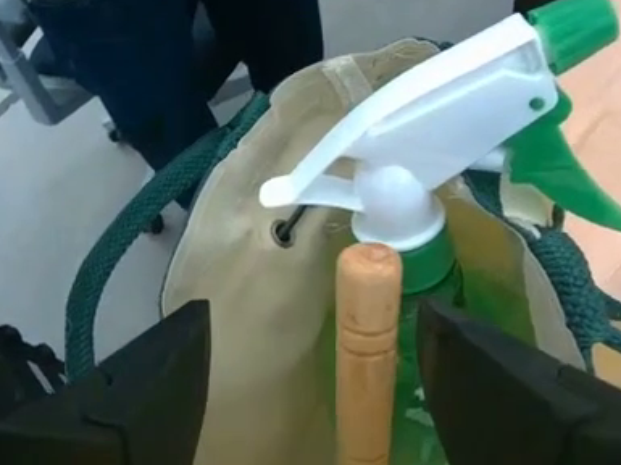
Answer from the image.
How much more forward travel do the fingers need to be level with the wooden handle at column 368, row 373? The wooden handle at column 368, row 373: 6 mm.
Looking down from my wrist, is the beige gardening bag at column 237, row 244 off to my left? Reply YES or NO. YES
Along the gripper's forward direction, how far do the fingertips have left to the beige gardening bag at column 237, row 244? 45 mm or so.
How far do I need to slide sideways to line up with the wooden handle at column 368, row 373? Maybe 13 mm to the right.
